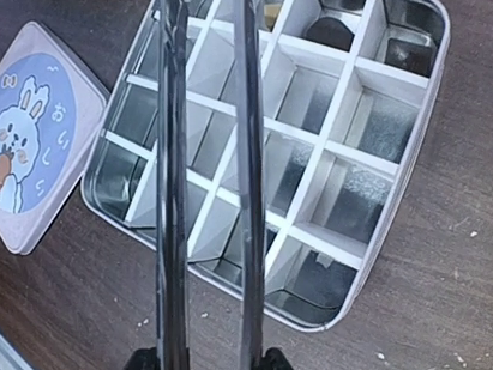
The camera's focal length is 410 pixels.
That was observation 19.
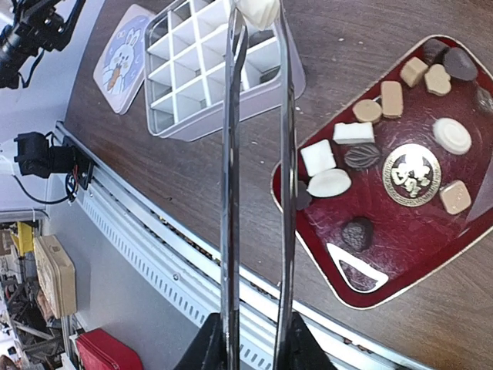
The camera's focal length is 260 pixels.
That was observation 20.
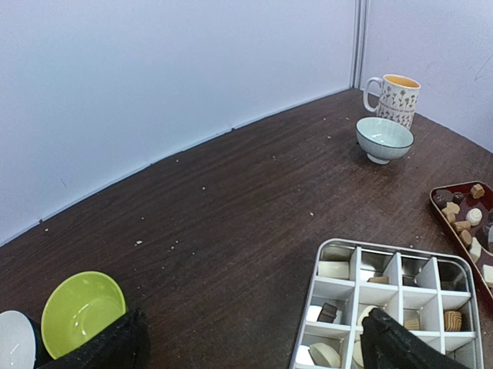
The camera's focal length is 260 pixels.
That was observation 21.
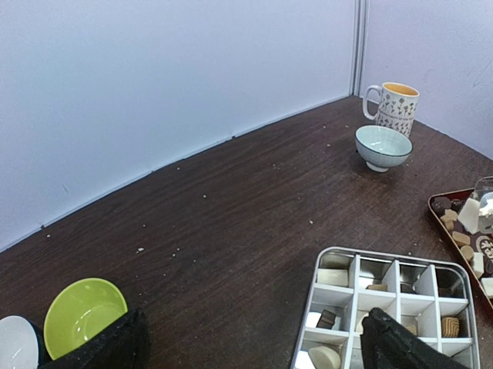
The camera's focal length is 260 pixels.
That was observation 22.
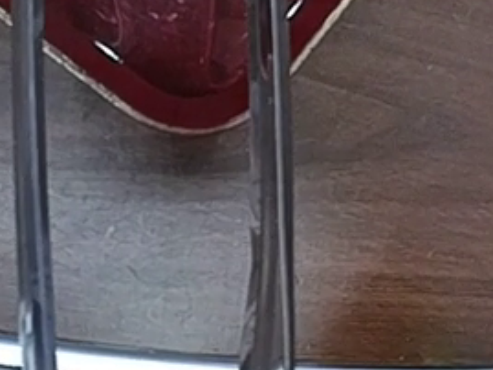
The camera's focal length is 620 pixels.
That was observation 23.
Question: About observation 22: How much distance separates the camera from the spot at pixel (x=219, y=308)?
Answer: About 27.6 cm.

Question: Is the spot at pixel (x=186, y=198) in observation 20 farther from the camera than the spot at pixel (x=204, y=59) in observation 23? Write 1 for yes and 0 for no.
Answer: 1

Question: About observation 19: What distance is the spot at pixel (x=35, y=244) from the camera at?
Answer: About 33.8 cm.

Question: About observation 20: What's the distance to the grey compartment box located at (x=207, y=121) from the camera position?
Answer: About 27.8 cm.

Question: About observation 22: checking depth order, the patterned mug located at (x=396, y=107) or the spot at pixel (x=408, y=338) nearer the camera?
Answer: The spot at pixel (x=408, y=338).

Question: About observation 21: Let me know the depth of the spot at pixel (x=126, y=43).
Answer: About 36.6 cm.

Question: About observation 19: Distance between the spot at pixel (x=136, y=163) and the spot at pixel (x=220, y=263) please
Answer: About 8.1 cm.

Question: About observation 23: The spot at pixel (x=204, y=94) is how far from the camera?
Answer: About 19.2 cm.

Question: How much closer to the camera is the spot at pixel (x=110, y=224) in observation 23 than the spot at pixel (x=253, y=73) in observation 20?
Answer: 4.6 cm.

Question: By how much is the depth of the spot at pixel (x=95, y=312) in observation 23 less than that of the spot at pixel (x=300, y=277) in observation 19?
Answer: 3.6 cm.

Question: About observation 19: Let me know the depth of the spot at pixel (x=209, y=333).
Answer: About 27.0 cm.

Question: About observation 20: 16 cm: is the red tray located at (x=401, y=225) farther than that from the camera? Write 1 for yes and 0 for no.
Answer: 1

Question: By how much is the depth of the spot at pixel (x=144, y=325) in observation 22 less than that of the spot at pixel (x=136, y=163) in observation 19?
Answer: 15.7 cm.

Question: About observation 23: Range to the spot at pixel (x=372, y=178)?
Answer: About 20.9 cm.

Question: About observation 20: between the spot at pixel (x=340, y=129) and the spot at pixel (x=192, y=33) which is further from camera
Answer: The spot at pixel (x=192, y=33).

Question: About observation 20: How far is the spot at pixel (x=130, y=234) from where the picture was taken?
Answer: About 40.3 cm.

